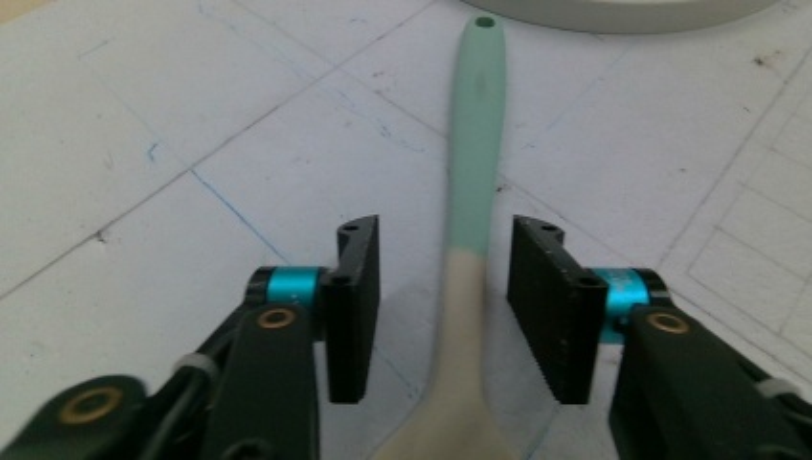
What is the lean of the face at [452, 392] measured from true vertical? about 88°
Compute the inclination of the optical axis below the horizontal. about 60°
